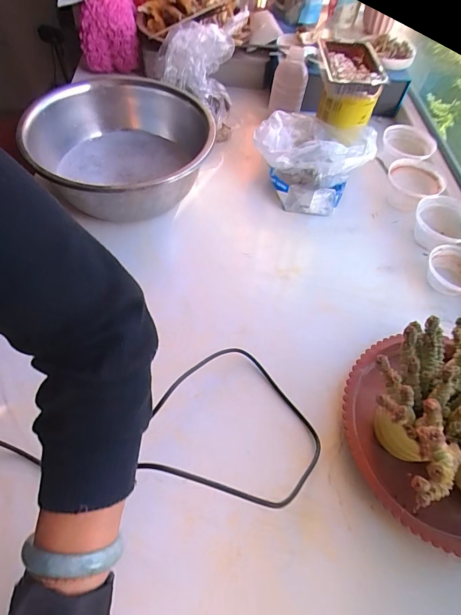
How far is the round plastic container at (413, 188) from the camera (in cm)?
66.2
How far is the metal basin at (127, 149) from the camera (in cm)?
60.7
